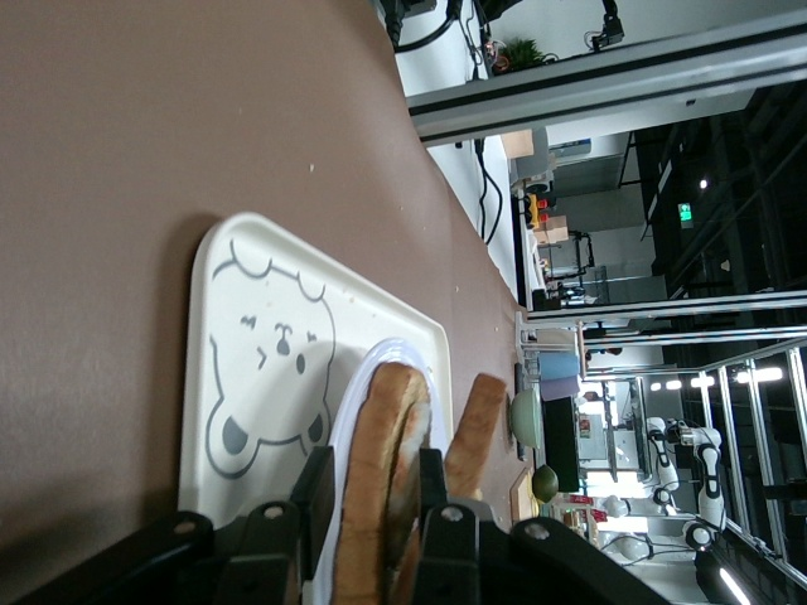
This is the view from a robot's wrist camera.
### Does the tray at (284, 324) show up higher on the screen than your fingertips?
yes

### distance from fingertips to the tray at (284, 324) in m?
0.113

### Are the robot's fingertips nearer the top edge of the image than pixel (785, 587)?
yes

